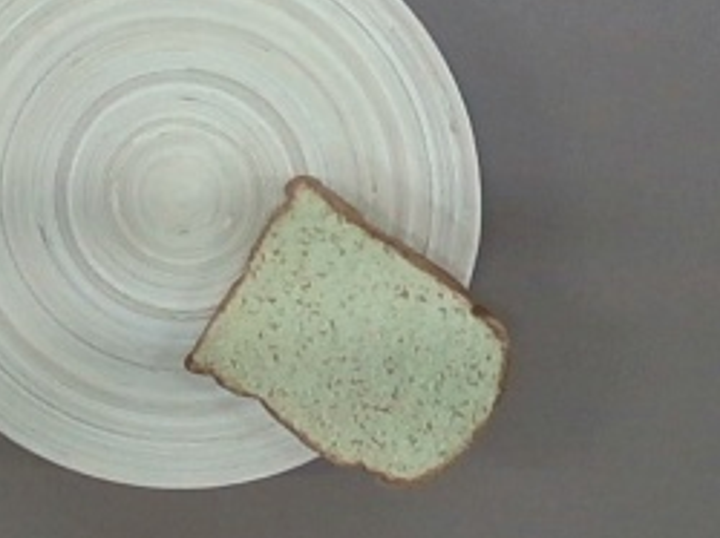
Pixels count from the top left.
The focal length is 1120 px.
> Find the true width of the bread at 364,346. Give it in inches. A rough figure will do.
about 5 inches
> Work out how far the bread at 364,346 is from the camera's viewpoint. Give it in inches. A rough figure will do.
about 22 inches
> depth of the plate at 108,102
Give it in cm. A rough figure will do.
about 57 centimeters
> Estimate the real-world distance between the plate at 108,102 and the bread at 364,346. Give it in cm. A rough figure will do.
about 18 centimeters
